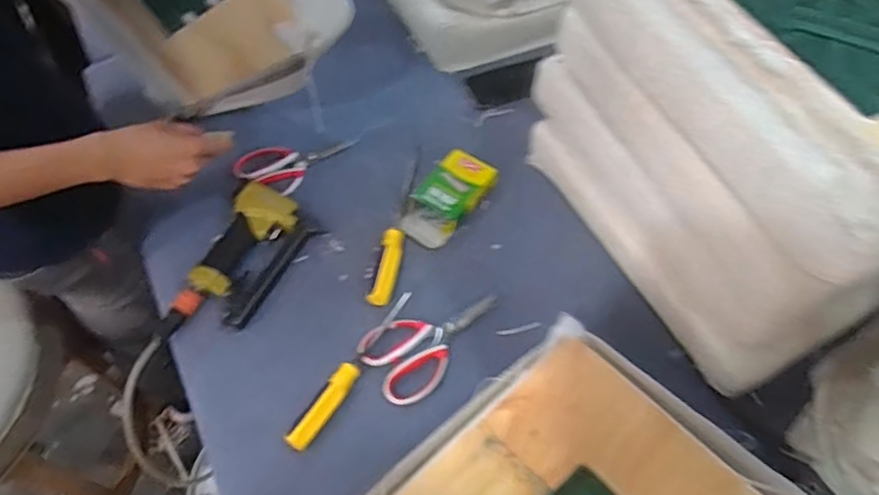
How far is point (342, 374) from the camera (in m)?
0.729
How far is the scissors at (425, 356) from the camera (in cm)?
76.4
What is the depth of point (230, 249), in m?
0.796
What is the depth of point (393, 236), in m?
0.861
